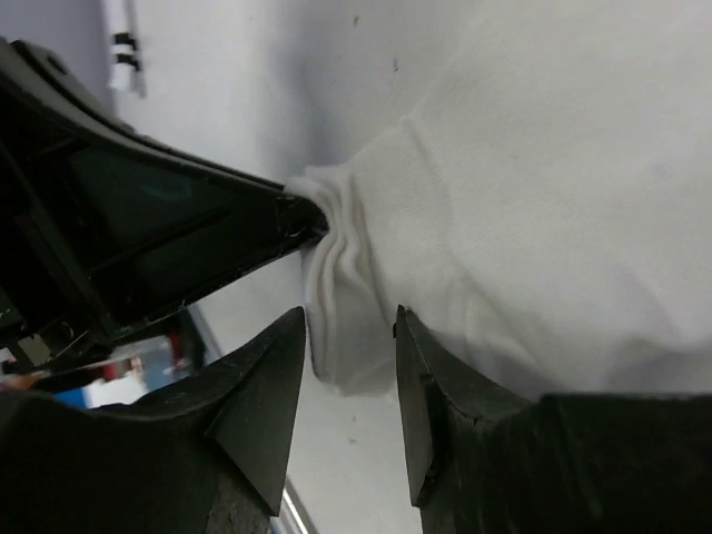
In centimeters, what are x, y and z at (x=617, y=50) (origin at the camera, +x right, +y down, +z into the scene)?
(5.0, -4.2, 8.5)

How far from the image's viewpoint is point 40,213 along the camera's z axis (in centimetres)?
13.1

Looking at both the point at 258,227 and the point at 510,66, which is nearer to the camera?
the point at 510,66

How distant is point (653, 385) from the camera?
0.302ft

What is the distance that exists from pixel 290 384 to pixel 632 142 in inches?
3.94

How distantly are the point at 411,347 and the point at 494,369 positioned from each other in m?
0.032

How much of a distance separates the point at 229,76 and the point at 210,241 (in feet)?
0.440

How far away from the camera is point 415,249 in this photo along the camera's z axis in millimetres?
144

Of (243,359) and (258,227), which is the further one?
(258,227)

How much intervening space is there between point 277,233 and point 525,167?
0.089 metres

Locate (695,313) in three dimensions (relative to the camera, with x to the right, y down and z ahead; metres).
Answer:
(0.064, 0.009, 0.083)

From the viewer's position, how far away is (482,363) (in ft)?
0.429

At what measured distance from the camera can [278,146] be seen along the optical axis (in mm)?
211

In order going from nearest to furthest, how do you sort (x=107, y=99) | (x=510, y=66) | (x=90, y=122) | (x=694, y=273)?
(x=694, y=273) < (x=510, y=66) < (x=90, y=122) < (x=107, y=99)

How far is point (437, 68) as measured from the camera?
4.82 inches

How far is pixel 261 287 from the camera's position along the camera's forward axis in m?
0.269

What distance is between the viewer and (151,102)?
407mm
